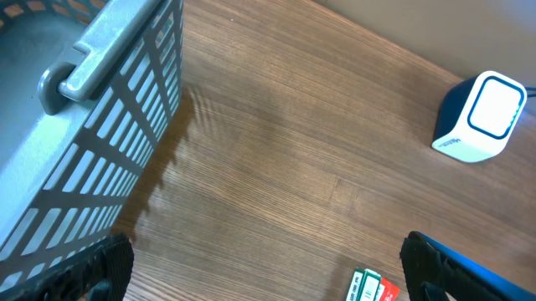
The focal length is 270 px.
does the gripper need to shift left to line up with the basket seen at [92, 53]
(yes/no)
yes
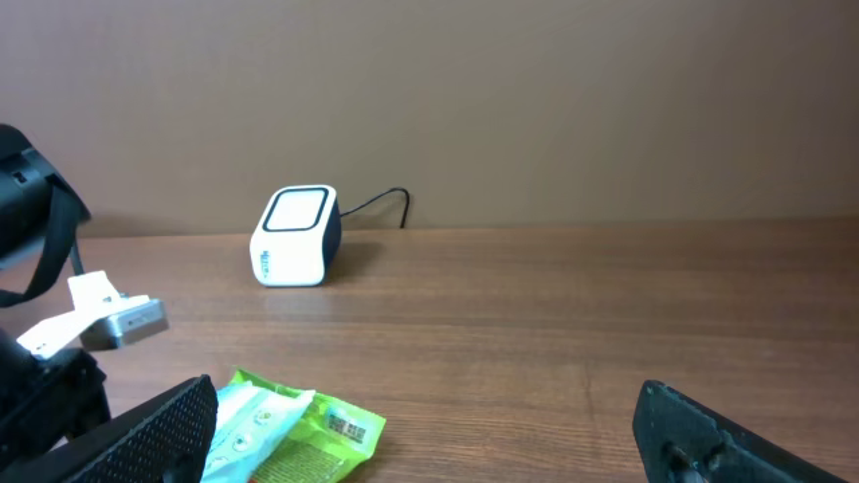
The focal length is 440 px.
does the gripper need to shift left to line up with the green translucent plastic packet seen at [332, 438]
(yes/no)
yes
